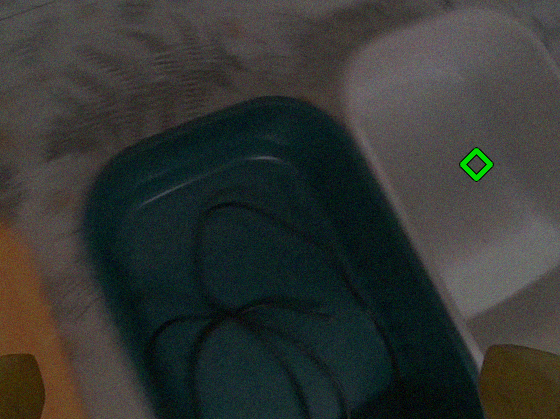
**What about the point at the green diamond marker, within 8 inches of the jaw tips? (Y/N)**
N

